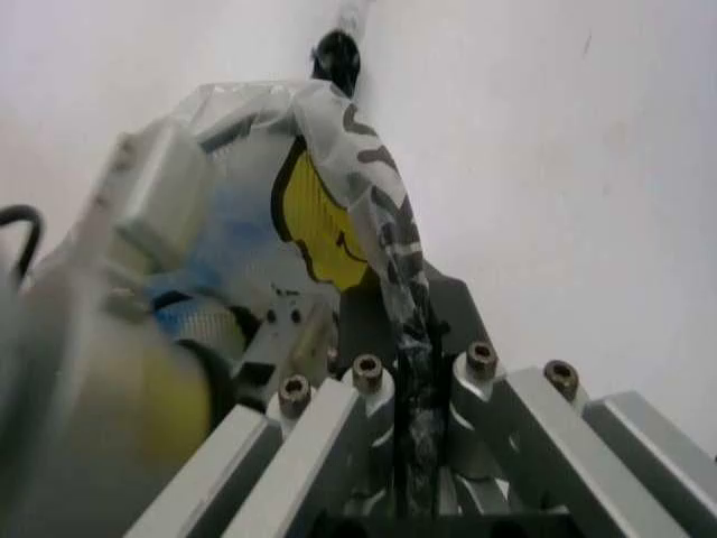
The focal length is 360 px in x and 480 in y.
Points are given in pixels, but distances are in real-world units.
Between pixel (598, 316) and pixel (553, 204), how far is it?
10.3 centimeters

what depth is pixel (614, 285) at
38.0 centimeters

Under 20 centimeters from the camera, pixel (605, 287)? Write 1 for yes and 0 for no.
0

